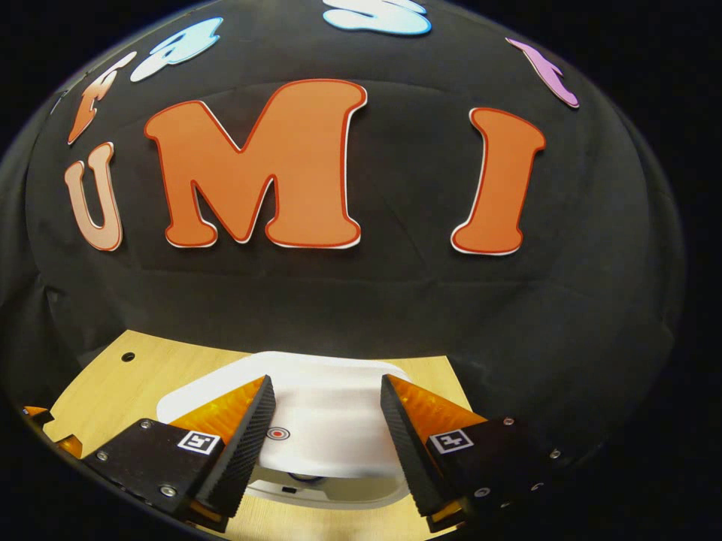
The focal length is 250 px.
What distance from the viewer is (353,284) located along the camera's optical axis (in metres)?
0.404

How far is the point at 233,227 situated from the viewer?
1.064 feet

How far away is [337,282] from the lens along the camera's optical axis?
39.8cm

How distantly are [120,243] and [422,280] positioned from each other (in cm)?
63.1

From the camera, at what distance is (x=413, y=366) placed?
57.5cm

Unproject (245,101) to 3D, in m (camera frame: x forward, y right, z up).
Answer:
(0.215, -0.140, 0.260)

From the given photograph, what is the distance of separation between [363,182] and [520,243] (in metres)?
0.312

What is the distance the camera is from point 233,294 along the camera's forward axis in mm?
401

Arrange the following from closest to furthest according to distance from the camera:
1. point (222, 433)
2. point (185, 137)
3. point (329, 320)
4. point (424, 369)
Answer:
point (222, 433), point (185, 137), point (329, 320), point (424, 369)

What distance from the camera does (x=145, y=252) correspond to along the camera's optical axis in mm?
337

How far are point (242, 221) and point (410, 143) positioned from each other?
27.3 cm

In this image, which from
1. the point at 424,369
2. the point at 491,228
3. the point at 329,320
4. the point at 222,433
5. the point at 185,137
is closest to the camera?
the point at 222,433

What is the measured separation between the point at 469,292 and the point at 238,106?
52.5 cm

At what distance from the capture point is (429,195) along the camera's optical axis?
1.066 ft

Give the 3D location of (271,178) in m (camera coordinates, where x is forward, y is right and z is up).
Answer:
(0.286, -0.117, 0.143)

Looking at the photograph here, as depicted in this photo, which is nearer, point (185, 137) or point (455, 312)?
point (185, 137)

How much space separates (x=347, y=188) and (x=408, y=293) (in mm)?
233

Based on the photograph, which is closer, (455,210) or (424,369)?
(455,210)

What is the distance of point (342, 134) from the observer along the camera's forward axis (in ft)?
0.857

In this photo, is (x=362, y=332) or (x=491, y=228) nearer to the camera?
(x=491, y=228)

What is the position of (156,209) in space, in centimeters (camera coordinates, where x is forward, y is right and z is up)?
(28.8, -34.4, 12.7)

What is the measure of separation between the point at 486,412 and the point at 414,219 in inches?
26.67

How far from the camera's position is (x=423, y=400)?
0.108 meters
